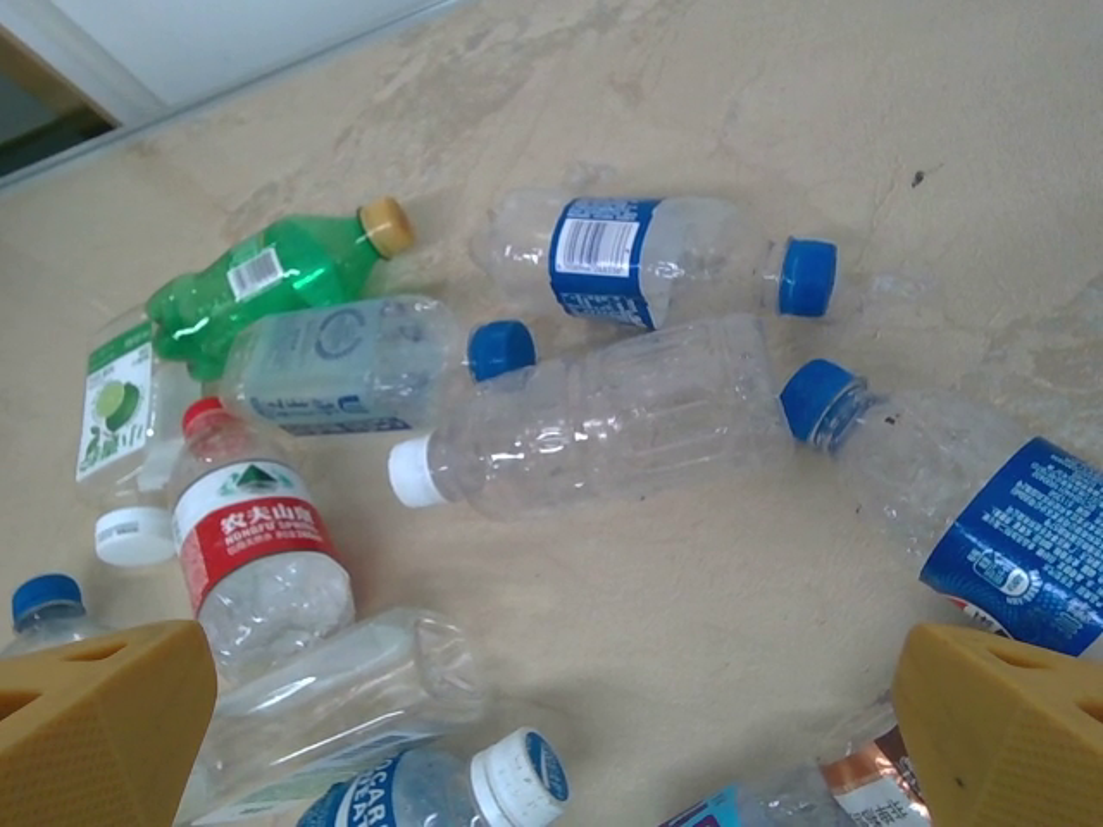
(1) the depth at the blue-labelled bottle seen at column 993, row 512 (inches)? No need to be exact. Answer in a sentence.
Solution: The distance from the camera to the blue-labelled bottle seen at column 993, row 512 is 7 inches.
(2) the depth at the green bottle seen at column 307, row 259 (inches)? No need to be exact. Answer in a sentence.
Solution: The distance from the camera to the green bottle seen at column 307, row 259 is 14 inches.
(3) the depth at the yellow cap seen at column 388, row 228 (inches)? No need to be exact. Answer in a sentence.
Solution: The distance from the camera to the yellow cap seen at column 388, row 228 is 14 inches.
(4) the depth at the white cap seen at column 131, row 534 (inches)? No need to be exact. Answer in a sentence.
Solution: The distance from the camera to the white cap seen at column 131, row 534 is 14 inches.
